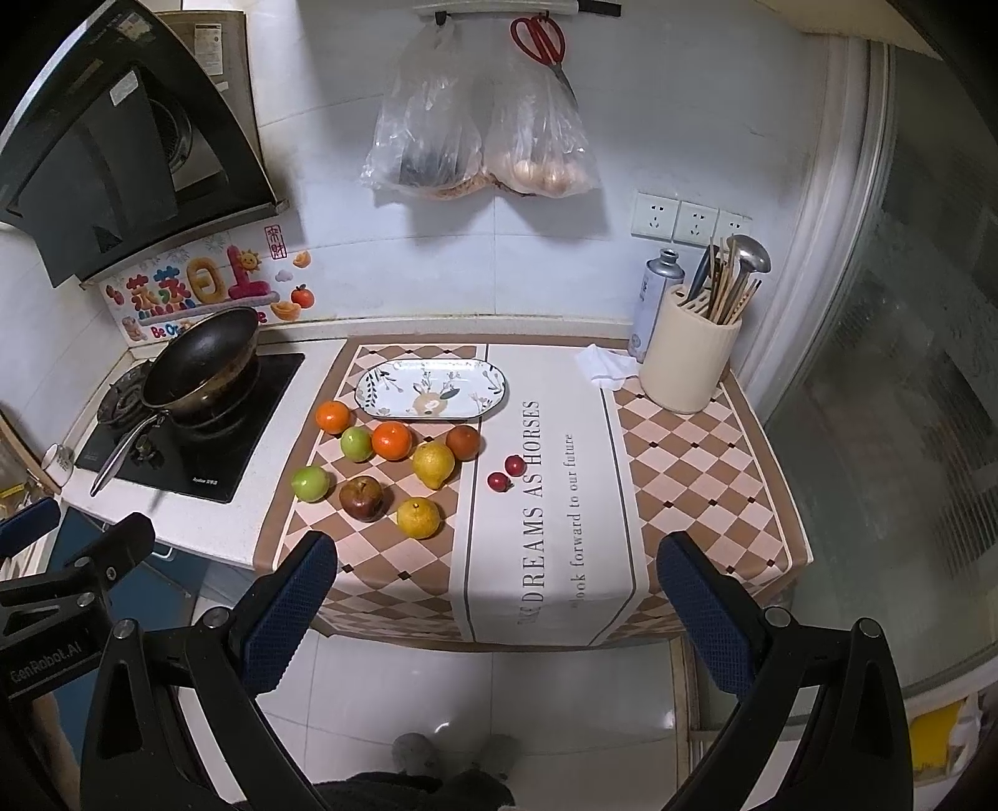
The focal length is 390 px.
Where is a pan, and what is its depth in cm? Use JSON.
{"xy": [203, 364], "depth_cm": 69.0}
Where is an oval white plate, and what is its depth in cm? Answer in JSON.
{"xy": [448, 387], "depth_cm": 71.6}
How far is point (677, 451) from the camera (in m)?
0.616
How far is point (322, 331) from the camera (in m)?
0.836
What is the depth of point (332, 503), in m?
0.552
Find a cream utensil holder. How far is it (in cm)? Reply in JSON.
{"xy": [687, 356], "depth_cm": 59.2}
